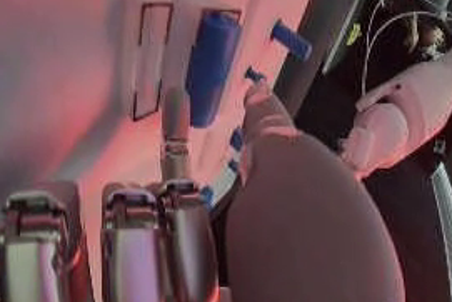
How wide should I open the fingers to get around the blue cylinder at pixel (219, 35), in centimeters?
That'd be about 2.4 cm.
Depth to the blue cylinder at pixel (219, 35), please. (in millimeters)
Roughly 118 mm from the viewpoint.
